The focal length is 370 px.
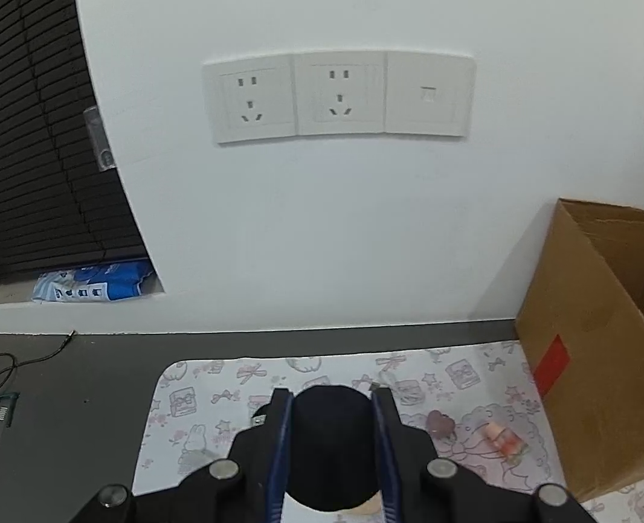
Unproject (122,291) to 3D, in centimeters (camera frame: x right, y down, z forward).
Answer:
(-28.1, 3.6, 46.9)

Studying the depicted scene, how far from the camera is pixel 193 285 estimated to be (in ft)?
1.58

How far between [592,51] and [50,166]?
673mm

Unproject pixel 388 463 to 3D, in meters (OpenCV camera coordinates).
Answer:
(0.017, 0.051, 0.084)

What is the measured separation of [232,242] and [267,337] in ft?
0.53

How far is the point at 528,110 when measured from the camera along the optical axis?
323 millimetres

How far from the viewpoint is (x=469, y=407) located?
0.41m

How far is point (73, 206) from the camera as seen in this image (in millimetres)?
444

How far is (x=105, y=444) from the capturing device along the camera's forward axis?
1.277 ft

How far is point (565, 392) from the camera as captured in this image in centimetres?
34.2

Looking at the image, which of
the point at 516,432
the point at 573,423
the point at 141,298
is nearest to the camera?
the point at 573,423

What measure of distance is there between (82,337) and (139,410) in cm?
21.7

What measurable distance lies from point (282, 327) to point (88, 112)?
1.282 ft

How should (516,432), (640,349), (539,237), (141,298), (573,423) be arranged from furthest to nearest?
(141,298), (539,237), (516,432), (573,423), (640,349)

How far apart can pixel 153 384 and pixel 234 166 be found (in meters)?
0.32

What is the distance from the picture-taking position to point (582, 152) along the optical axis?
0.34 meters

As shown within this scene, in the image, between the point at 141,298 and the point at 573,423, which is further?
the point at 141,298

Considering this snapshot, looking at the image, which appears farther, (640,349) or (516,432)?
(516,432)

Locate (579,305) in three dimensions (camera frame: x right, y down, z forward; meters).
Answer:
(0.279, 0.041, 0.329)

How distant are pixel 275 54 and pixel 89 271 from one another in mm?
427

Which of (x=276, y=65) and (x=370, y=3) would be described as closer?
(x=370, y=3)

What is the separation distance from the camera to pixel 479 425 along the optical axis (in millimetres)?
387

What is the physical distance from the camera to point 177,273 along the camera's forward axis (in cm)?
46.8
